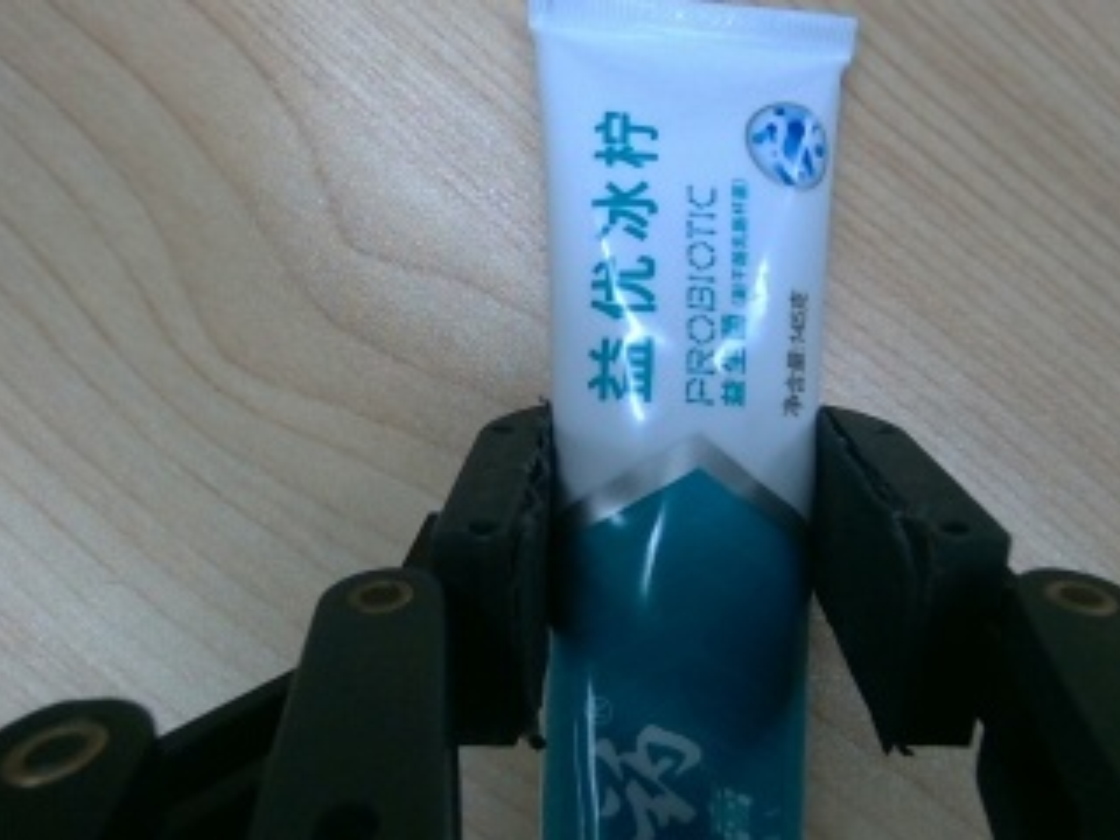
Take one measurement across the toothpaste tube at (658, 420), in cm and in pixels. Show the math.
Actual size ≈ 2.9 cm
Edges: (554, 420), (810, 420)
Size in the image = 810 - 554 = 256 px
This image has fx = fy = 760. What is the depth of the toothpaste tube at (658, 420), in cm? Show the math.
Distance from the camera = focal length · actual size / size in the image = 760 · 2.9 / 256 = 8.6 cm
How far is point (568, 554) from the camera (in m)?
0.082
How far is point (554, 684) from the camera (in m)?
0.083
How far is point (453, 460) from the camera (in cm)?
11.1
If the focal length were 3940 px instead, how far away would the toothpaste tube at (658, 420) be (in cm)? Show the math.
Distance from the camera = focal length · actual size / size in the image = 3940 · 2.9 / 256 = 44.6 cm
